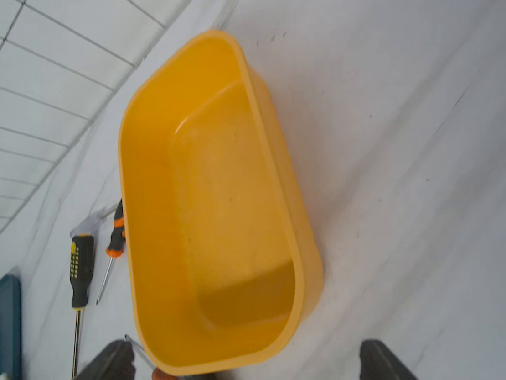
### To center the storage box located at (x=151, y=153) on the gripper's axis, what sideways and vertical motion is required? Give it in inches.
The alignment correction needed for the storage box located at (x=151, y=153) in the tool frame is 4.2 inches left and 1.4 inches down.

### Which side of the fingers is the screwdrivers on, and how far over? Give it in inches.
The lateral move that lines the hand up with the screwdrivers is 8.8 inches left.

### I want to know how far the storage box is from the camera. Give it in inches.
The distance from the camera to the storage box is 13.3 inches.

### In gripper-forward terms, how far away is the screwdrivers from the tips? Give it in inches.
The gripper's remaining advance to be level with the screwdrivers is 10.2 inches.

